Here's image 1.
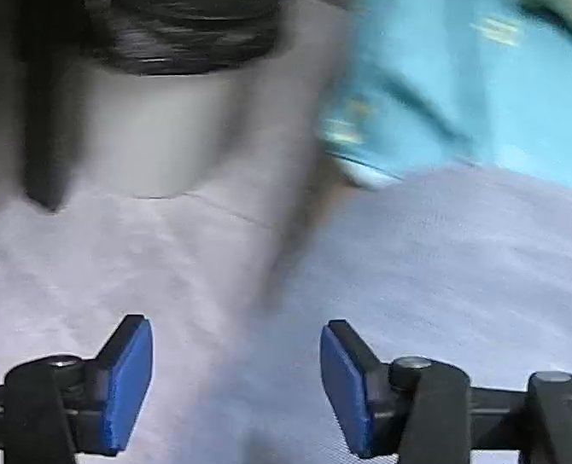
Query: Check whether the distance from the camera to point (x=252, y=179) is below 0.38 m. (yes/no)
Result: no
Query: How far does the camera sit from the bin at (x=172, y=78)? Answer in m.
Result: 0.596 m
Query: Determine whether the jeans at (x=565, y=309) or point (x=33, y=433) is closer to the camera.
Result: point (x=33, y=433)
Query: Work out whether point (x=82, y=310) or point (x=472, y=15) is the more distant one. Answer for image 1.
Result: point (x=82, y=310)
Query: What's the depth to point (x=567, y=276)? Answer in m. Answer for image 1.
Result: 0.283 m
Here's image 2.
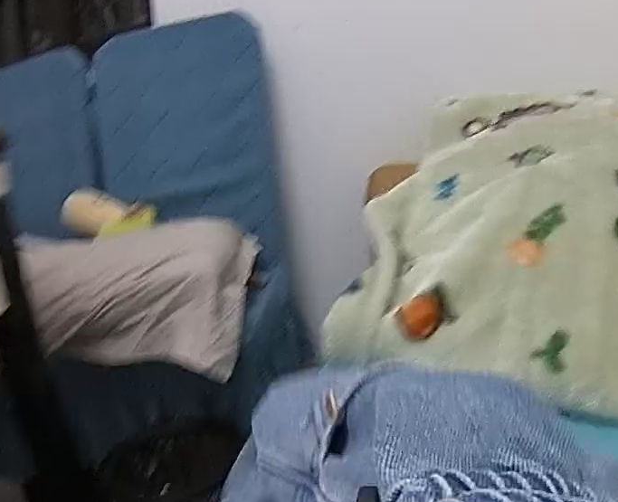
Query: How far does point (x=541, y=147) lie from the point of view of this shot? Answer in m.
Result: 0.801 m
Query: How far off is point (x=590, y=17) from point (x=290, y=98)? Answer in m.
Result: 0.556 m
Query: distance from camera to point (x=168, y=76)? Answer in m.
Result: 1.202 m
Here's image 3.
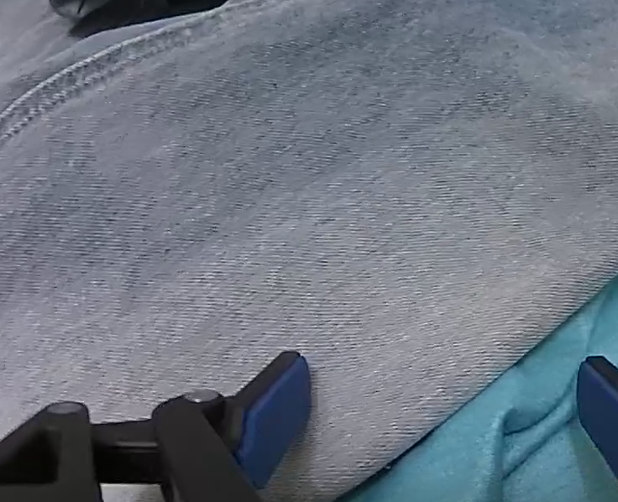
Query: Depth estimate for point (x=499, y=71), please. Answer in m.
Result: 0.191 m
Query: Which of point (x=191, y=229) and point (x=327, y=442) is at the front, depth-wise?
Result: point (x=327, y=442)
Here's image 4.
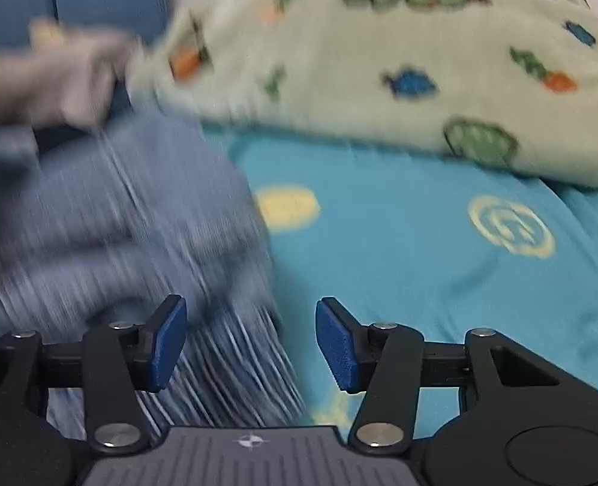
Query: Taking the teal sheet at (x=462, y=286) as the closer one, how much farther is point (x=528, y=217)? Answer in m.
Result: 0.066 m
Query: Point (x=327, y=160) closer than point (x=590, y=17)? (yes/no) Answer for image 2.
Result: no
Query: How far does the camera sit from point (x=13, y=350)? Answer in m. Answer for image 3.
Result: 0.161 m
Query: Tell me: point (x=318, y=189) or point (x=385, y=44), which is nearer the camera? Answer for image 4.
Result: point (x=318, y=189)
